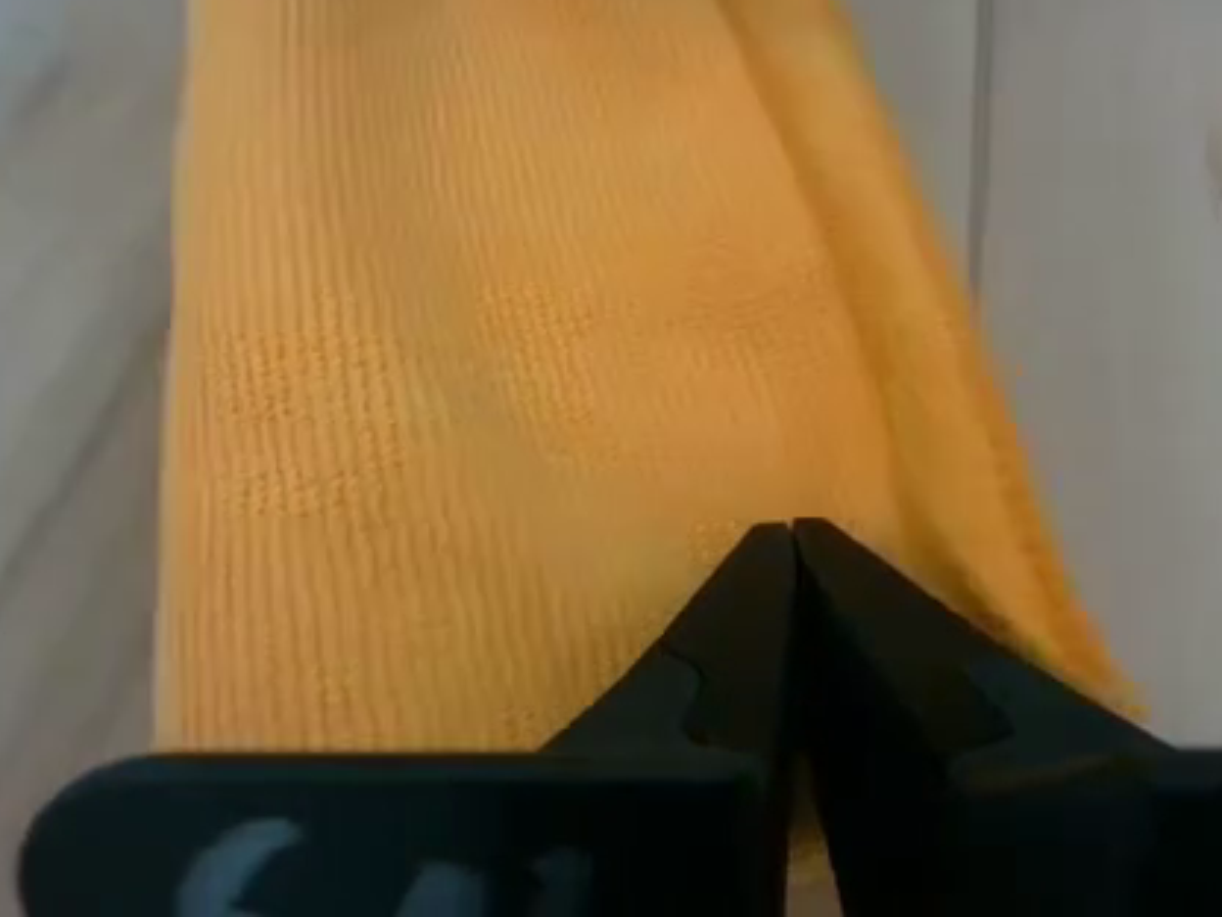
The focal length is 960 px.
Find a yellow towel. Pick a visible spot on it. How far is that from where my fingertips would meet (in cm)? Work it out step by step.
Where the fingertips would meet: at (784, 564), depth ≈ 11.0 cm
Yellow towel: at (574, 330), depth ≈ 13.3 cm
Forward = object depth - fingertip depth = 13.3 - 11.0 = 2.3 cm
Right of the fingertips ≈ -2.7 cm
Down from the fingertips ≈ -2.8 cm
Distance = √(forward² + right² + down²) = √(2.3² + (-2.7)² + (-2.8)²) = 4.5 cm
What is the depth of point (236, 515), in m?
0.115
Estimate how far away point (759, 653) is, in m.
0.072
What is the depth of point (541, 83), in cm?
15.7
